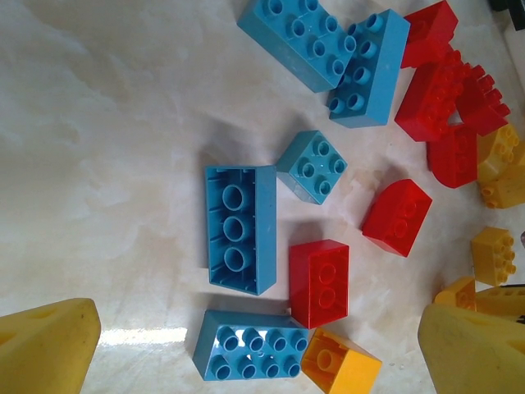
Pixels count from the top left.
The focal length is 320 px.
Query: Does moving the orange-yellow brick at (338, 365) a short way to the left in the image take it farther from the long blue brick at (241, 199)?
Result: no
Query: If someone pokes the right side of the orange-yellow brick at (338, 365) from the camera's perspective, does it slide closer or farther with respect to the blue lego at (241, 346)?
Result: closer
